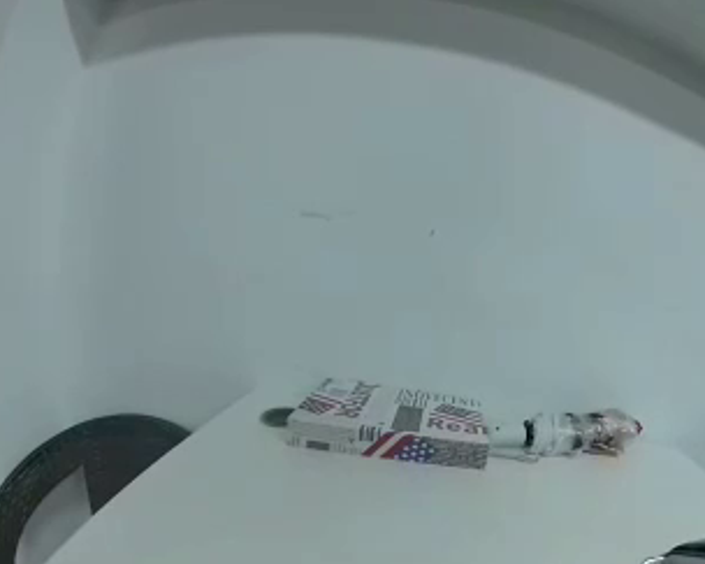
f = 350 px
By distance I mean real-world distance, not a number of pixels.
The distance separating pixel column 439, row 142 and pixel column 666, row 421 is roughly 64.1 centimeters.
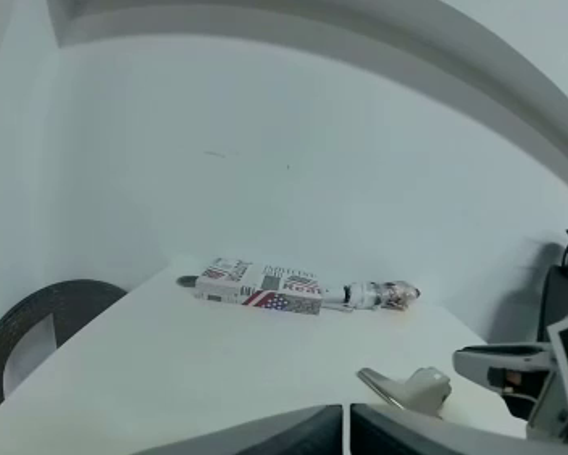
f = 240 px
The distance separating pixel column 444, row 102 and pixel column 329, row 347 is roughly 68.1 centimeters.
